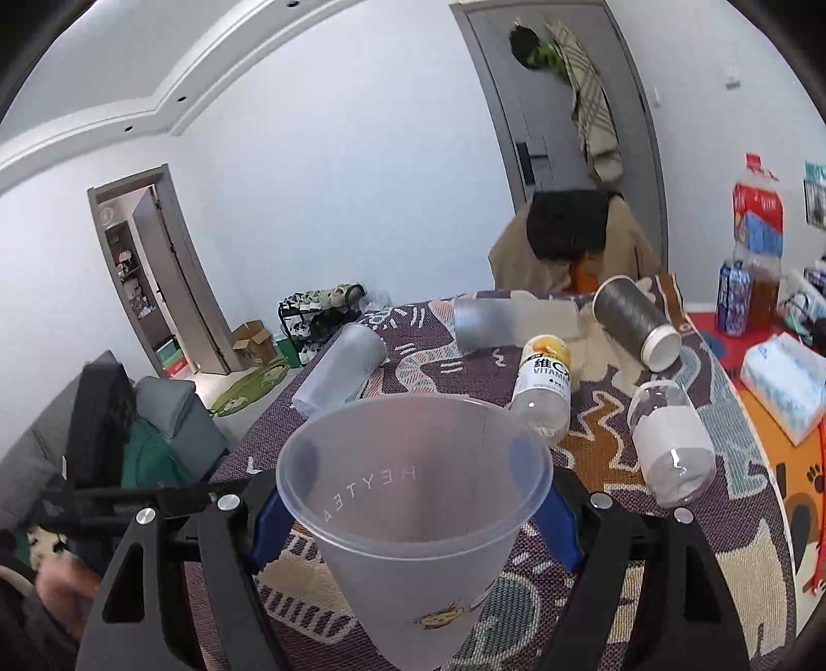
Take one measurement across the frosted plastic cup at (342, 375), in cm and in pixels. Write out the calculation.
Physical size: about 7.1 cm
Edges: (320, 359), (358, 387)
Apparent size = sqrt((358 - 320)^2 + (387 - 359)^2) = 47 px
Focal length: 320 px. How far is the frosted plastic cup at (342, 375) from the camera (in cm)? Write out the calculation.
Depth = focal length * physical size / apparent size = 320 * 7.1 / 47 = 48.3 cm
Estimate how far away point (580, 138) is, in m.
1.152
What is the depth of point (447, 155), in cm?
148.0
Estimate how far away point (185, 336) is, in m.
2.790
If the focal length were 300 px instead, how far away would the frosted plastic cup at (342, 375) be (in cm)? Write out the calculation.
Depth = focal length * physical size / apparent size = 300 * 7.1 / 47 = 45.3 cm
